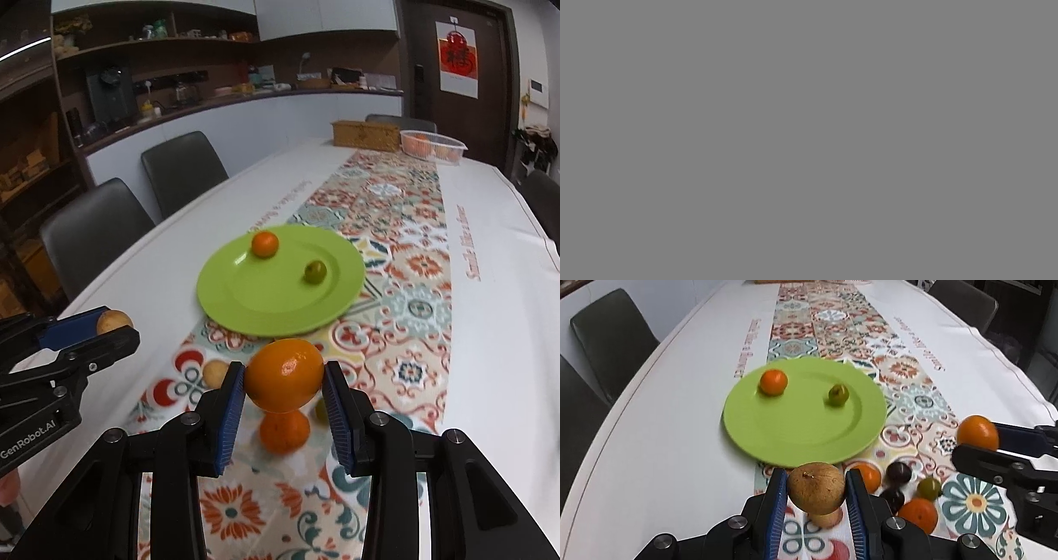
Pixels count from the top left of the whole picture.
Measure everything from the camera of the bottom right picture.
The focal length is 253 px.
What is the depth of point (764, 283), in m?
0.945
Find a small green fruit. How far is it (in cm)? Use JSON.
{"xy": [838, 394], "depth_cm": 34.4}
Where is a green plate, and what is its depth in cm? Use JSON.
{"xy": [777, 429], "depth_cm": 32.4}
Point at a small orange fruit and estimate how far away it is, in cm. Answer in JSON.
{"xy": [773, 382], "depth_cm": 35.5}
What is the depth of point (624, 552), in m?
0.186
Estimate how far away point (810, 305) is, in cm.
70.9
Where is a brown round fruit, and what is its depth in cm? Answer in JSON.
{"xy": [816, 486], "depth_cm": 10.4}
